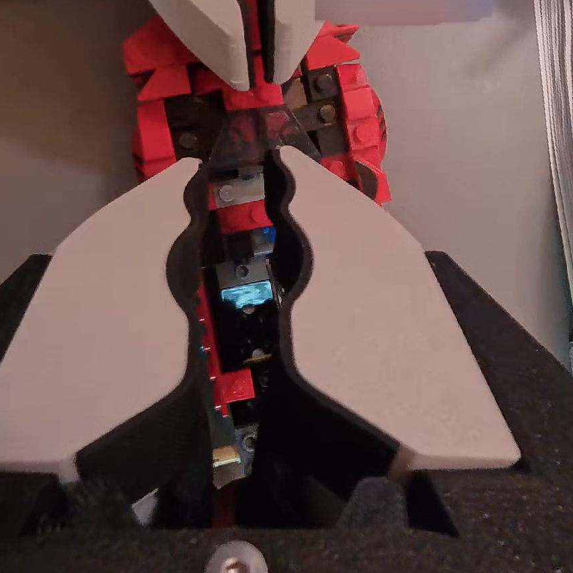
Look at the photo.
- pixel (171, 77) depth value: 0.14 meters
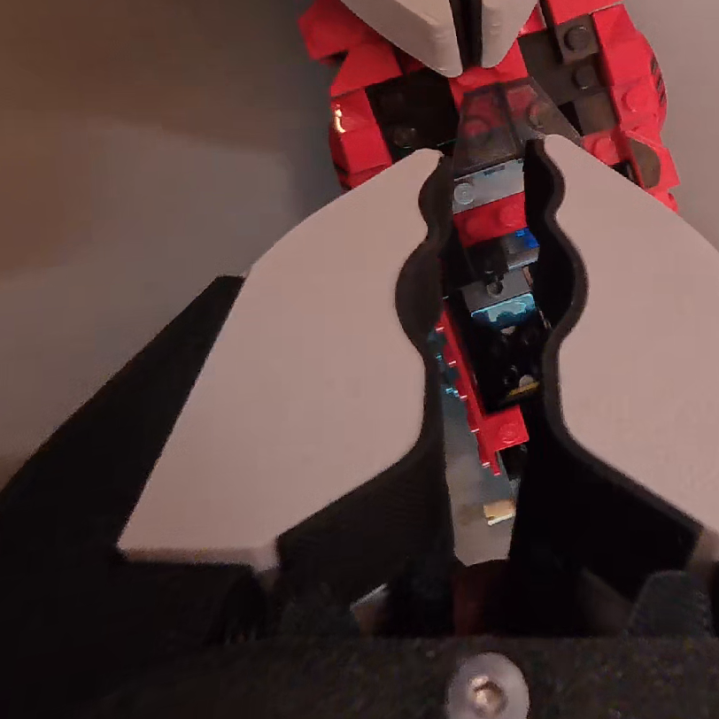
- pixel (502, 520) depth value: 0.19 meters
